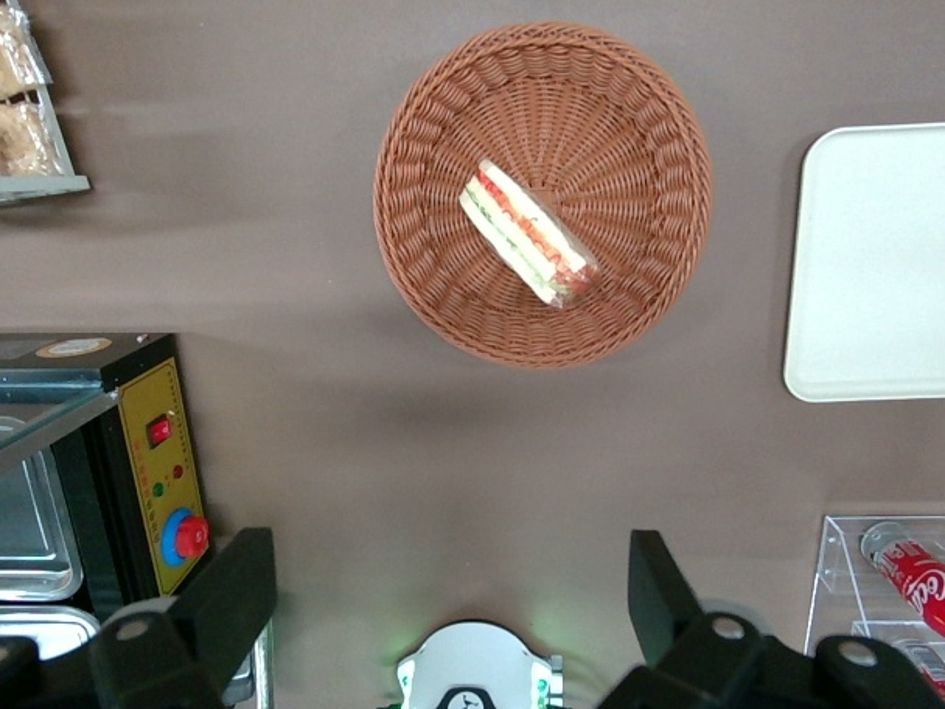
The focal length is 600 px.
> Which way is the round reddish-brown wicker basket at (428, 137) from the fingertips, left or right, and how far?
5.1 centimetres to the left.
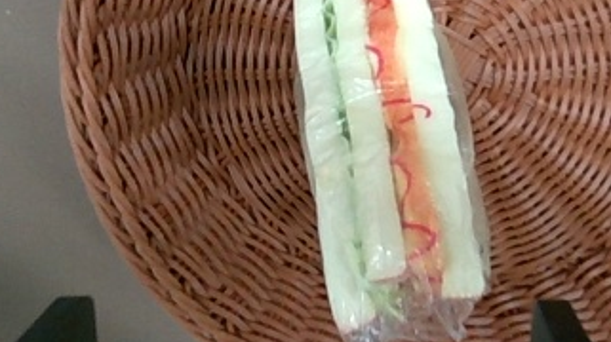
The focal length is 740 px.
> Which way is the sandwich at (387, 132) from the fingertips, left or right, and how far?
1.7 centimetres to the right.
